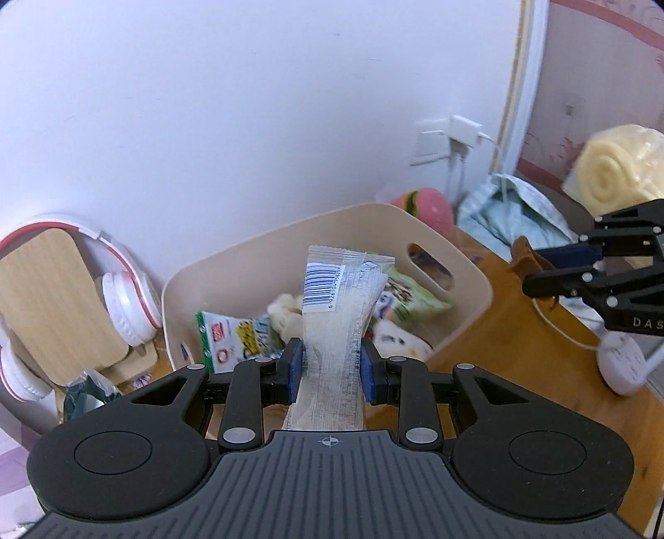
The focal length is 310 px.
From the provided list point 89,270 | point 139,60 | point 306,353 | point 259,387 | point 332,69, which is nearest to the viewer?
point 259,387

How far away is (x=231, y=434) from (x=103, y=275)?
12.44 inches

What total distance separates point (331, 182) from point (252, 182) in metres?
0.135

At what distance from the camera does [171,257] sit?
0.330 meters

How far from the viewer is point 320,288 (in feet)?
0.463

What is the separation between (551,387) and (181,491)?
446 millimetres

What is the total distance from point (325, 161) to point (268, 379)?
385mm

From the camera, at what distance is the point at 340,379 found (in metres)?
0.130

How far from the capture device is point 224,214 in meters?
0.360

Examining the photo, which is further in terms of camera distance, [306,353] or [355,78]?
[355,78]

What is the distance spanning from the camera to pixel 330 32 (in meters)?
0.306

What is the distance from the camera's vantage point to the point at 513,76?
1.549ft

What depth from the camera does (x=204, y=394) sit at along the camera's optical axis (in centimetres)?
8.6

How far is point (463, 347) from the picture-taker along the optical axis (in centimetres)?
37.4

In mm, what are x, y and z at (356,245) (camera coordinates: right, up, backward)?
(27, 41, -394)

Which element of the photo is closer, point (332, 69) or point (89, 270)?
point (89, 270)

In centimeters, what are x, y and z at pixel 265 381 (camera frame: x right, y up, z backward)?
(-2.4, -3.6, -10.1)
